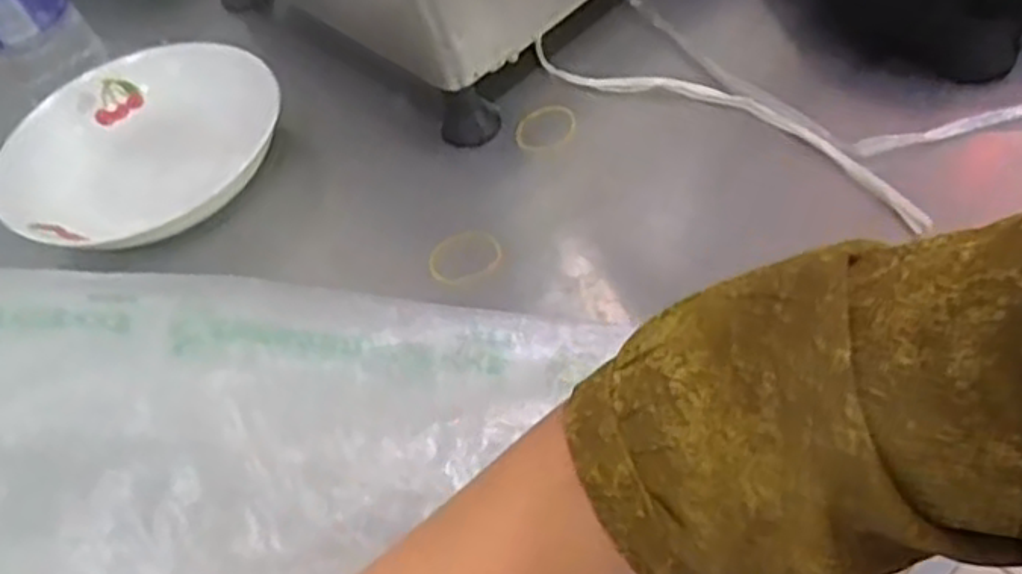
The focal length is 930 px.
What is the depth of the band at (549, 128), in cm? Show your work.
Endpoints: (515, 129), (575, 129)
Real size ≈ 4.0 cm
Apparent size = 575 - 515 = 60 px
Distance from the camera = focal length * real size / apparent size = 930 * 4.0 / 60 = 62.0 cm
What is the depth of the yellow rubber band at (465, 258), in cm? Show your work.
Endpoints: (428, 258), (503, 258)
Real size ≈ 4.4 cm
Apparent size = 503 - 428 = 75 px
Distance from the camera = focal length * real size / apparent size = 930 * 4.4 / 75 = 54.6 cm
